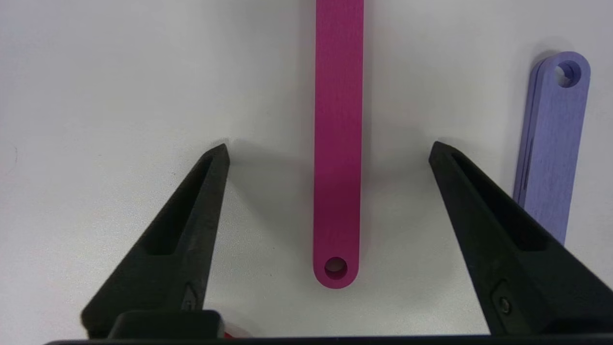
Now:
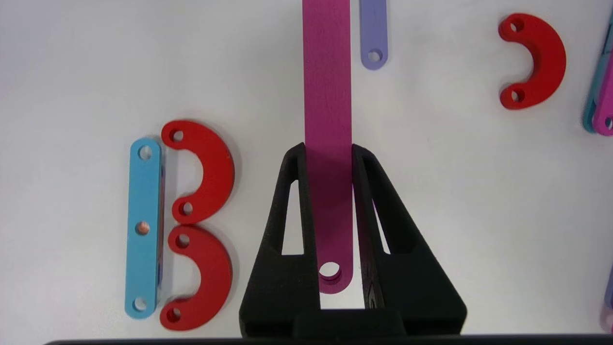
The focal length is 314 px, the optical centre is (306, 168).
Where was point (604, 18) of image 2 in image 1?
out of view
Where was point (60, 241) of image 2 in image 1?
out of view
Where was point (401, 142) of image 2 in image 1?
out of view
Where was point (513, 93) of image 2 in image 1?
out of view
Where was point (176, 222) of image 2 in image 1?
out of view
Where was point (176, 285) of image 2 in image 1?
out of view
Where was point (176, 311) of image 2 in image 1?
out of view
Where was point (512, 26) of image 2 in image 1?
out of view
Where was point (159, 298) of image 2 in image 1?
out of view
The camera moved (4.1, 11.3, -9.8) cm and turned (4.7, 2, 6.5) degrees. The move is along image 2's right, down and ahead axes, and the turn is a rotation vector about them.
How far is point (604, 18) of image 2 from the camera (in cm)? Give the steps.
Same point in image 1: out of view, so can't triangulate
Depth ≈ 23.2 cm
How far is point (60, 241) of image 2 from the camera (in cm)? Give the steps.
Same point in image 1: out of view, so can't triangulate
Depth ≈ 22.1 cm
